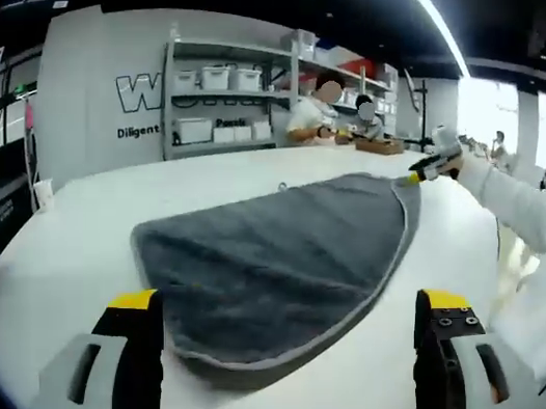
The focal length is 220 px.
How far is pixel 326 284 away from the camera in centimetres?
20.9

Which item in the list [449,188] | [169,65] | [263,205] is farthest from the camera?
[169,65]

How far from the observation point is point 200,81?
1988 mm

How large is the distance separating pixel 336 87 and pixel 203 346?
1934mm

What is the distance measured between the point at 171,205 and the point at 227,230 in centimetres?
19.8

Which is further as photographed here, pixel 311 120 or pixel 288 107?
pixel 288 107

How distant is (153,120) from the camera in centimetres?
220.6

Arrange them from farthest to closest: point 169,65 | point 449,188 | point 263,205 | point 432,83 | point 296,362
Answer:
point 432,83, point 169,65, point 449,188, point 263,205, point 296,362

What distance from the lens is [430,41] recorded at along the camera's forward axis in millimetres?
2467

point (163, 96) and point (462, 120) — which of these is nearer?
point (163, 96)

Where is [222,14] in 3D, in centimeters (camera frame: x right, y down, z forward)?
(-75.0, -259.3, 211.9)

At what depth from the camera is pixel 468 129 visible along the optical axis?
346.9 cm

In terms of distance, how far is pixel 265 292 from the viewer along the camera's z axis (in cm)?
20.5

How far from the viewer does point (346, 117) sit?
11.932 feet

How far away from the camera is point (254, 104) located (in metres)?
2.914

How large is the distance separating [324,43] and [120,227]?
172.33 inches

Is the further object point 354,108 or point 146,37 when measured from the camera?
point 354,108

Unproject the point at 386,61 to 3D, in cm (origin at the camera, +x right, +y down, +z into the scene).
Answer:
(267.1, -341.3, 393.0)

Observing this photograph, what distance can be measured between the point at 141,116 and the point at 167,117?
0.667 metres

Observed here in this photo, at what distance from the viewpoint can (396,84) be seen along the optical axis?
13.895 feet

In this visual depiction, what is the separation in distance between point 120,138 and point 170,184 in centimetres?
216.8

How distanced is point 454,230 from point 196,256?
1.440 ft

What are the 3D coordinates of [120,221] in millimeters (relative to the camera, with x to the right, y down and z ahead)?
(-302, 36, 361)
